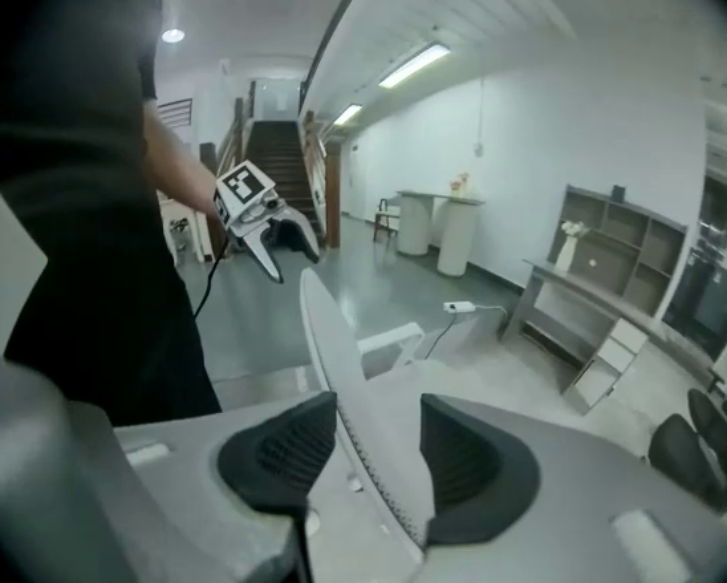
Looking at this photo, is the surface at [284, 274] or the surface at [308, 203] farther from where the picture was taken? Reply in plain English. The surface at [308, 203] is deeper.
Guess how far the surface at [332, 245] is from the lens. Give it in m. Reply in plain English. Looks like 2.58 metres.
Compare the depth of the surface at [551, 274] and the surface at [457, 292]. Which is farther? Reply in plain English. Looks like the surface at [457, 292].
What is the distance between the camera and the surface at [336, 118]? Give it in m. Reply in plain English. About 3.59 metres from the camera.
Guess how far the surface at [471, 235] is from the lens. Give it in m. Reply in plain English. 1.76 metres from the camera.
